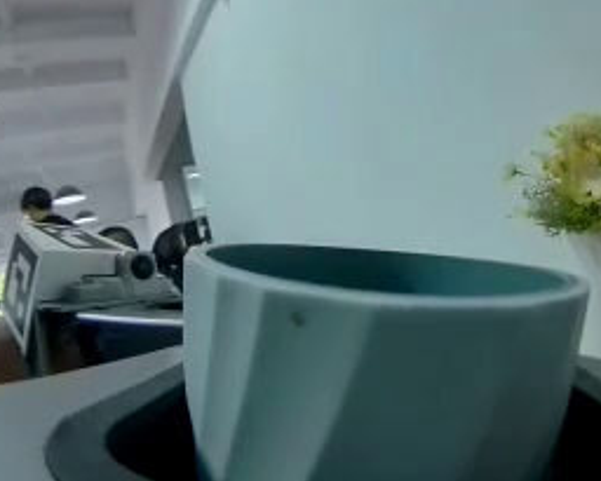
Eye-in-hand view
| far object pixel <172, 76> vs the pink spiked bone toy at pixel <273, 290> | can't see any pink spiked bone toy |
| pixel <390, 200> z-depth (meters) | 0.73 |
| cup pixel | <381, 454> |
